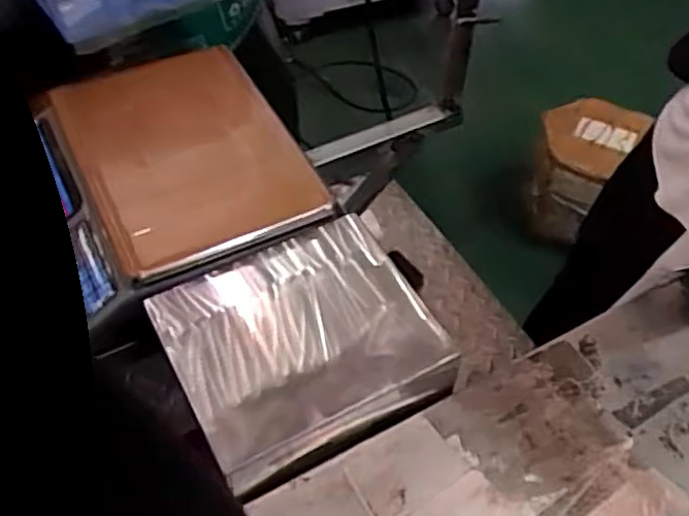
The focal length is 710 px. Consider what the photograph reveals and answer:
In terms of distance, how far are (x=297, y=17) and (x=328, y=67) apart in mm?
193

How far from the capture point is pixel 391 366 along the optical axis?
63.8cm

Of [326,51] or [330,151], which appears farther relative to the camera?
[326,51]

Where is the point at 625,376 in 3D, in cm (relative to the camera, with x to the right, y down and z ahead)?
(28.1, 11.8, 71.0)

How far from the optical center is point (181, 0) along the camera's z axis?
855 millimetres

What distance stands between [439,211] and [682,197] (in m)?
1.112

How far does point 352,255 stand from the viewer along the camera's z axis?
717 millimetres

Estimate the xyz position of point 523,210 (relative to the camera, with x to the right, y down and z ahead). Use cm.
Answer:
(45.1, -12.1, 179.1)

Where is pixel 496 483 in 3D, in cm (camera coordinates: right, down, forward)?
(13.7, 20.3, 64.1)

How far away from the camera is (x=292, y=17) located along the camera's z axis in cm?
216.2

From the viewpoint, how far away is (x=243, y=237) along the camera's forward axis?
707mm

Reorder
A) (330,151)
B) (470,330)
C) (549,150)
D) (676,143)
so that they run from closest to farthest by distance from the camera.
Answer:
(676,143), (330,151), (470,330), (549,150)

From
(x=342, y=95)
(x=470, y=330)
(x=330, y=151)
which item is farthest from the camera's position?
(x=342, y=95)

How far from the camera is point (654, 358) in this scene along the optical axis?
72.6cm

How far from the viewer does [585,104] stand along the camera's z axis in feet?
5.593

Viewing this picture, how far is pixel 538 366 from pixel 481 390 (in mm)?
67

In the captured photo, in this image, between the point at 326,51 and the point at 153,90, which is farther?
the point at 326,51

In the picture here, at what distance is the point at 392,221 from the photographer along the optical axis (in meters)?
1.203

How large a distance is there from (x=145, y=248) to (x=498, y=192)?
129.9 centimetres

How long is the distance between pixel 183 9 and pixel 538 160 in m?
1.022

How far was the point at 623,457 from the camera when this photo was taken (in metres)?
0.658

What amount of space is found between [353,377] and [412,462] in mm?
98

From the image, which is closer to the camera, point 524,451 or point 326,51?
point 524,451
